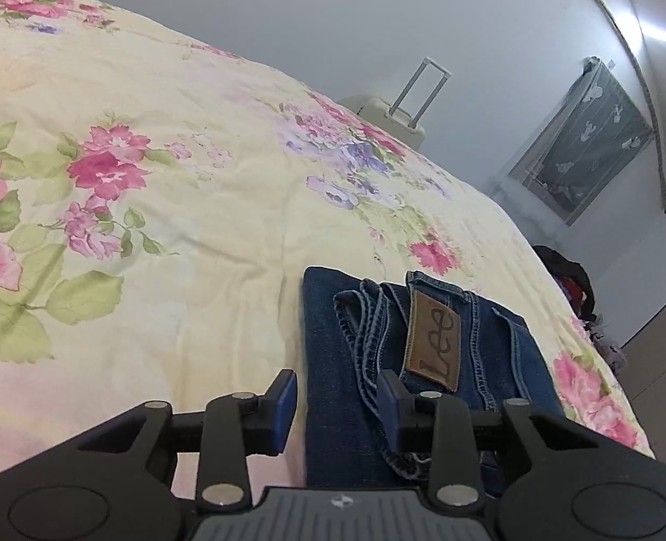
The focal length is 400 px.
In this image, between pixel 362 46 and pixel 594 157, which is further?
pixel 594 157

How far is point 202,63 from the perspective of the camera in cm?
64.8

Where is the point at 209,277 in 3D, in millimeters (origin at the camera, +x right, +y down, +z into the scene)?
(-93, 5, 290)

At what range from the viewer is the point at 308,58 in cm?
178.6

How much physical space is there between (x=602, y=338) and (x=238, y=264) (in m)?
2.763

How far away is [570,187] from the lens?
2.456 meters

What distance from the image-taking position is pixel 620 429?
482mm

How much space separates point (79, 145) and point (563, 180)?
285.4 centimetres

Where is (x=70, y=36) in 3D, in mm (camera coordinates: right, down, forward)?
(-434, -390, 464)

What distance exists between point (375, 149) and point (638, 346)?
117.49 inches

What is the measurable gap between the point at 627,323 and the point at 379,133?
2.939 meters

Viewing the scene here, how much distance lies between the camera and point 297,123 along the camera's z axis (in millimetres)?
658

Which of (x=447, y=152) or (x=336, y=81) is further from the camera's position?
(x=447, y=152)

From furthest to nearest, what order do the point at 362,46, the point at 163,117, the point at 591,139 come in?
1. the point at 591,139
2. the point at 362,46
3. the point at 163,117

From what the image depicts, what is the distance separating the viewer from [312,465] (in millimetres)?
219

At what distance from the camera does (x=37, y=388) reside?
156mm

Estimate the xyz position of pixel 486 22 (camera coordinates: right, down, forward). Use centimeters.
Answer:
(81.0, -133.6, 171.6)

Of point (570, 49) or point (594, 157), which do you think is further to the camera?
point (594, 157)

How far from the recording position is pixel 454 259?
577 mm

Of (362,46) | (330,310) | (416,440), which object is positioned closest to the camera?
(416,440)

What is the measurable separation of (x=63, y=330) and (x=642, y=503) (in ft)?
0.830

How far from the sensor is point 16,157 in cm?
24.3

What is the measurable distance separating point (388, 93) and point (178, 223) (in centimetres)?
190.8
